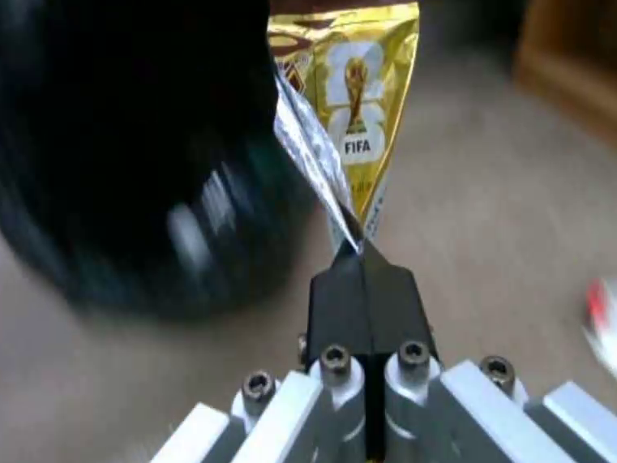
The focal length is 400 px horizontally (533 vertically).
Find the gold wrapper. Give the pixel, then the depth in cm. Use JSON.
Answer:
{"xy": [352, 89], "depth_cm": 14.1}

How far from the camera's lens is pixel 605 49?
1.05 meters

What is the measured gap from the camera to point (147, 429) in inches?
17.49

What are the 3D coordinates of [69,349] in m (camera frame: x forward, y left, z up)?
(0.504, 0.292, -0.108)

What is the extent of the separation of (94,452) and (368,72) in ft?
1.42

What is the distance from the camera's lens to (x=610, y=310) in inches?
20.22

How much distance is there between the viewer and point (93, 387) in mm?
472

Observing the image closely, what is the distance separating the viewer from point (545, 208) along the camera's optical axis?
2.325 ft

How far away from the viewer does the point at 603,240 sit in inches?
25.88

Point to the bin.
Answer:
(117, 138)

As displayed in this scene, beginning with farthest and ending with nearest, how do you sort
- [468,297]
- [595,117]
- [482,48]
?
[482,48], [595,117], [468,297]

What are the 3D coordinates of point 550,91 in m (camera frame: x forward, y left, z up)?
(0.962, -0.605, 0.264)

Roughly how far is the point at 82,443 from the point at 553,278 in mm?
647

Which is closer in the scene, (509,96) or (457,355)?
(457,355)

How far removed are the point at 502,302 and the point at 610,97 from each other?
0.59m

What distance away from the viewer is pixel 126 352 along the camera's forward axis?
0.50 metres

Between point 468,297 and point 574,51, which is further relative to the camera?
point 574,51

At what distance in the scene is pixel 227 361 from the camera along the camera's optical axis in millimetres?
501

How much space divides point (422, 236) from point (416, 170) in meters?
0.16
